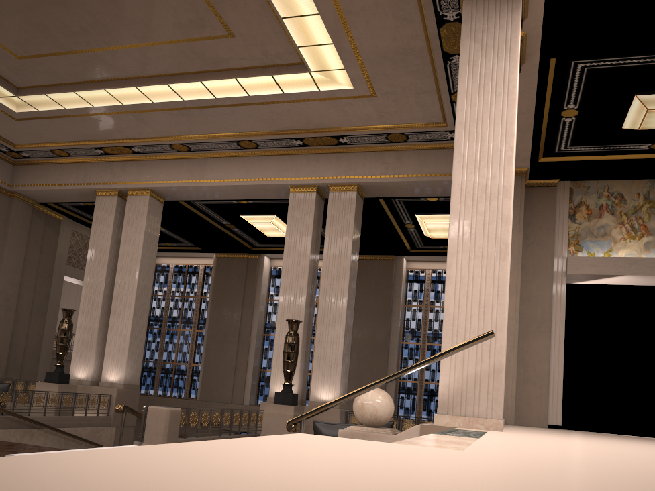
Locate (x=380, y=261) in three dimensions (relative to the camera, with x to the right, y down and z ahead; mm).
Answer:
(1860, 564, 20941)

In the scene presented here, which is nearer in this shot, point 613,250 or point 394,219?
point 613,250

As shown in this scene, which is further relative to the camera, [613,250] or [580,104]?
[613,250]

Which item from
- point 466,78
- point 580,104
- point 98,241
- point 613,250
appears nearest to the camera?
point 466,78

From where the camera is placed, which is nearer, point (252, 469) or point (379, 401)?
point (252, 469)

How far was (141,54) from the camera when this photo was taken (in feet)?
39.4

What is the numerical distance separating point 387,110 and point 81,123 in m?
7.59

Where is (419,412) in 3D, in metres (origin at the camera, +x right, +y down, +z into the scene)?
(3.16, 5.70, 19.70)

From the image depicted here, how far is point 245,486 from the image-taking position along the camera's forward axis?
1017 millimetres

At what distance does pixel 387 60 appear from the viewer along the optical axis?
1120 cm

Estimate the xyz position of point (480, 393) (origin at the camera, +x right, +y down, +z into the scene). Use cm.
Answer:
(169, 162, 637)

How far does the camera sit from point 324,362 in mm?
13604

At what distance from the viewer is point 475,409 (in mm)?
6333

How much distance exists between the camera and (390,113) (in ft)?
42.8

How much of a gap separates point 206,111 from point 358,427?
9.23 m

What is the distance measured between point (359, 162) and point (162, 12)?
5647 millimetres

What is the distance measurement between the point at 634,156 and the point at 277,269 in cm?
1362

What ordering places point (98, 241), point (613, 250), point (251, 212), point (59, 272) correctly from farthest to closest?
point (59, 272) > point (251, 212) > point (98, 241) > point (613, 250)

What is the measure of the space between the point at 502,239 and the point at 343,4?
510 centimetres

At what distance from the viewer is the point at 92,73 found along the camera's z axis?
12890mm

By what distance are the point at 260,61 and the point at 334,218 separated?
4.18 metres

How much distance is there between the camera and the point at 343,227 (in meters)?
14.4

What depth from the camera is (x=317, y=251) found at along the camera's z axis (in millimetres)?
15013
